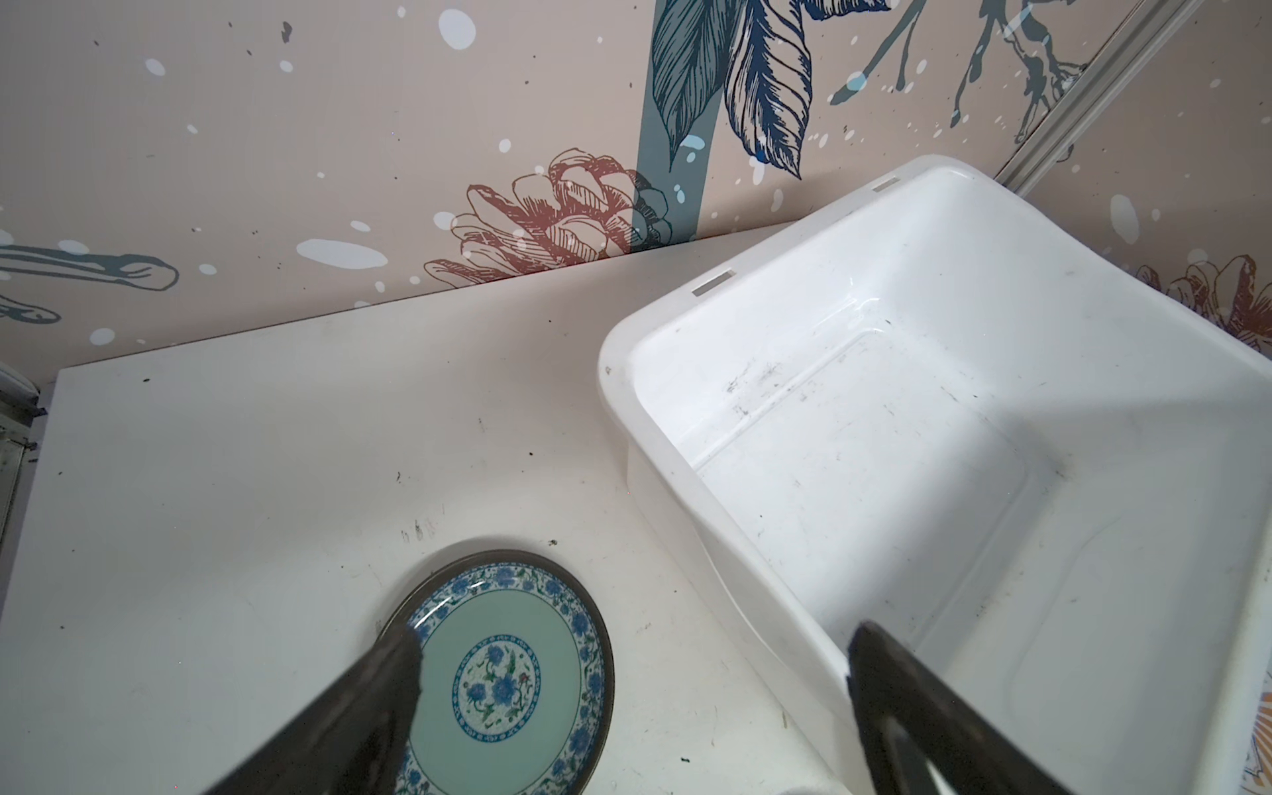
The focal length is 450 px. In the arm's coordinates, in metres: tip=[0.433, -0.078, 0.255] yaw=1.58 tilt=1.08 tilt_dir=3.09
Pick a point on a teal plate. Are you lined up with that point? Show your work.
Teal plate: pixel (514, 705)
Where the gripper would land if lowered vertically: (586, 700)
Gap right in the image ≈ -0.045 m
Gap up in the image ≈ -0.002 m
Image right, in the arm's axes = (cos(yaw), sin(yaw)) = (cos(1.58), sin(1.58)) = (-0.009, 1.000)
Image up, in the arm's axes = (-sin(yaw), cos(yaw)) = (-1.000, -0.009)
Move = gap right × image right + gap up × image up = -0.045 × (-0.009, 1.000) + (-0.002) × (-1.000, -0.009) = (0.002, -0.045) m
Target = tip + move = (0.433, -0.078) + (0.002, -0.045) = (0.435, -0.123) m
Length of the move = √(0.002² + (-0.045)²) = 0.045 m
Lined up (within 0.02 m)? 0.045 ≥ 0.02, so no
